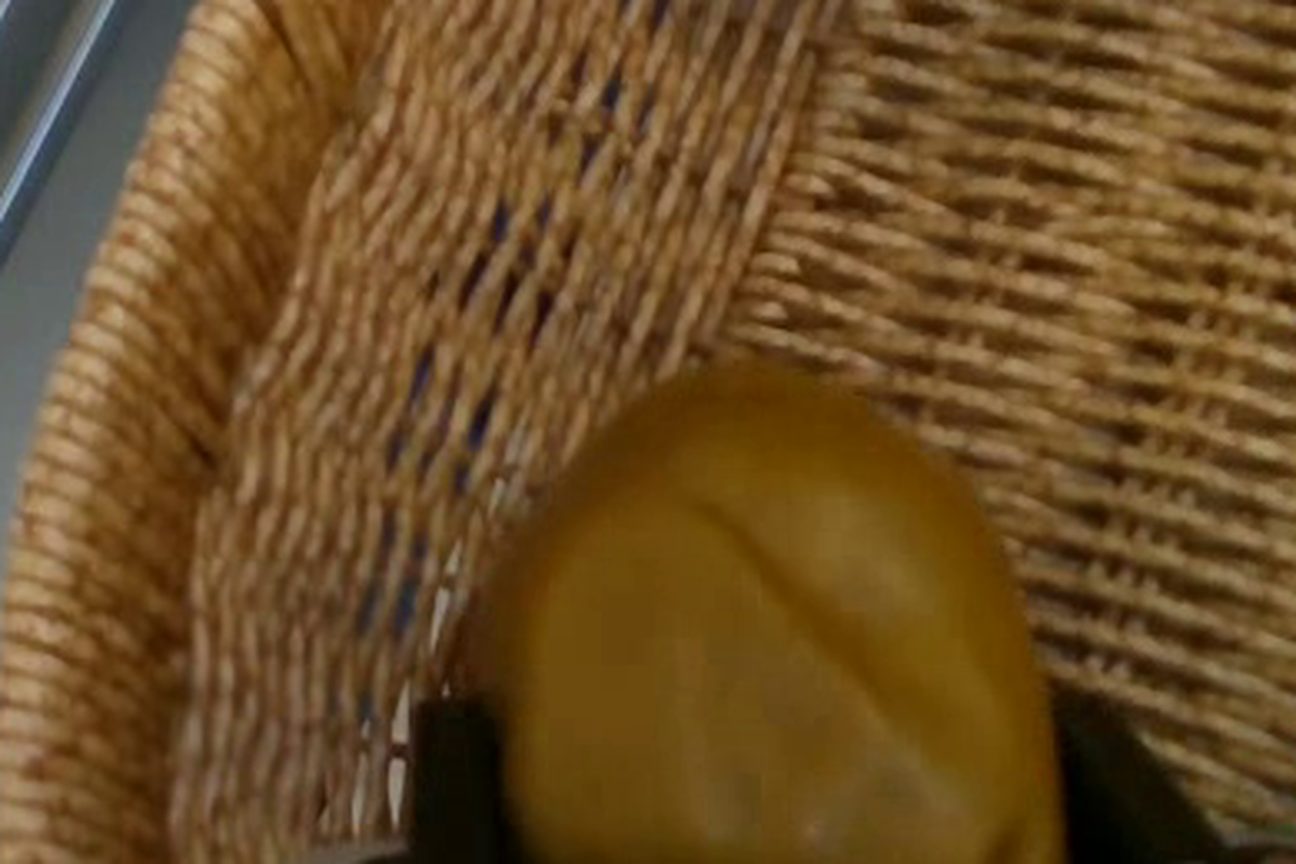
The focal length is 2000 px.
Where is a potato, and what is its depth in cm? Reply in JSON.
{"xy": [789, 732], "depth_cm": 15.5}
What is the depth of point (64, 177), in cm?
33.7
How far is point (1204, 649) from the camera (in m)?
0.217
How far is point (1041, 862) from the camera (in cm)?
15.4
